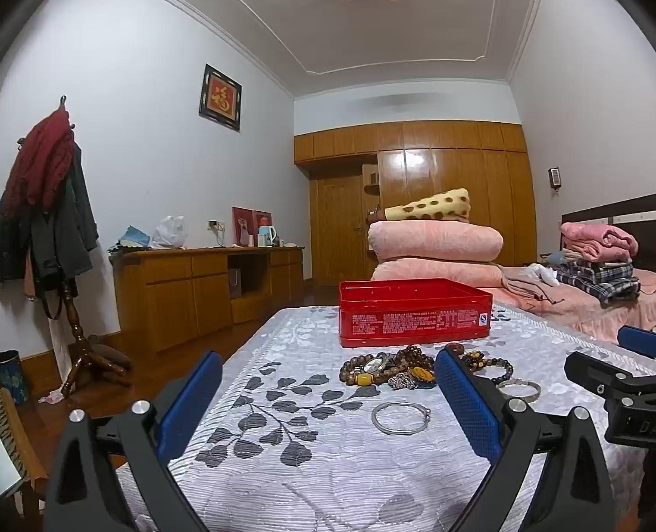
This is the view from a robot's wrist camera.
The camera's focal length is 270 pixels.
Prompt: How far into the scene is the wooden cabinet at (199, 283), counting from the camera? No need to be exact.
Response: 5 feet

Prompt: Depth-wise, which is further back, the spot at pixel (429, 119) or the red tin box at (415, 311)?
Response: the spot at pixel (429, 119)

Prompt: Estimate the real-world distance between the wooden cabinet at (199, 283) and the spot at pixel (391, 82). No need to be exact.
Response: 13 feet

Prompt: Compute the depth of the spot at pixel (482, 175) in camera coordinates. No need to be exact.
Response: 10 feet

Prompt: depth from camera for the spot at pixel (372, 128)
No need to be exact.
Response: 12 feet

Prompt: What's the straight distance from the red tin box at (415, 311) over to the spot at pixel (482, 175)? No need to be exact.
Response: 12 feet

